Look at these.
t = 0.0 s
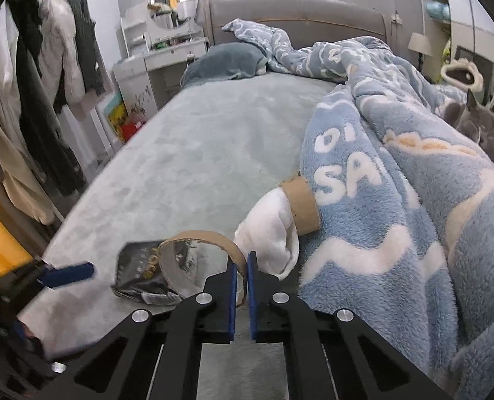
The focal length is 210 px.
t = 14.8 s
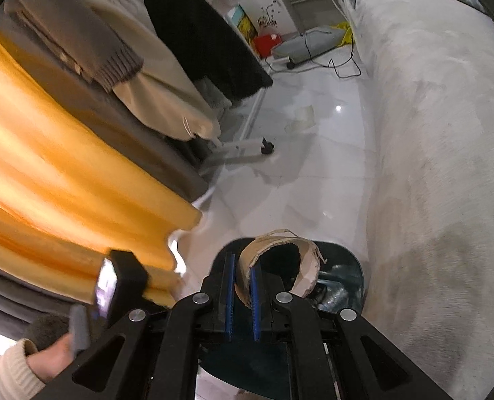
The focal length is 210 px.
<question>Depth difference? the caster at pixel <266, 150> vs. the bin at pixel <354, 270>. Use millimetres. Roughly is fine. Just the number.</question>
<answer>527</answer>
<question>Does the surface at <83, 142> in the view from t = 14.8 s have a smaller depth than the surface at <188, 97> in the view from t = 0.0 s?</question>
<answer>Yes.</answer>
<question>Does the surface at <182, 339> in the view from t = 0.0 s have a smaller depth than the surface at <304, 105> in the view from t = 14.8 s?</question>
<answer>Yes.</answer>
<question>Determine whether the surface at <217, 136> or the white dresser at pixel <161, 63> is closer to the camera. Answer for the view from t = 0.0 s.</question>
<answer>surface at <217, 136></answer>
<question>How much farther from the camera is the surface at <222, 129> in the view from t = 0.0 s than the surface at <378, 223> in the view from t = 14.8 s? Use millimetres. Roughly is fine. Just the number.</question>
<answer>161</answer>
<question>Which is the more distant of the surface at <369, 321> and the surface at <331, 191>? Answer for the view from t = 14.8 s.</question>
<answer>surface at <331, 191></answer>
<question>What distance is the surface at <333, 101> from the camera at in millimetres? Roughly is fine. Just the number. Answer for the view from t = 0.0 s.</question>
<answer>312</answer>
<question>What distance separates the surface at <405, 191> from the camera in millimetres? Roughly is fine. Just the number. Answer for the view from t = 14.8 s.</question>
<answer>141</answer>
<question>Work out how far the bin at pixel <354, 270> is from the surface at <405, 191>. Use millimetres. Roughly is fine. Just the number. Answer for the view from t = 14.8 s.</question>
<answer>117</answer>
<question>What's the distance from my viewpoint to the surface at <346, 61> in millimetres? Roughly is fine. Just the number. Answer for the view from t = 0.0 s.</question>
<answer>408</answer>
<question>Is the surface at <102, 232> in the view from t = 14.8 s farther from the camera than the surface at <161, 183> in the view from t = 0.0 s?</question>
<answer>Yes.</answer>
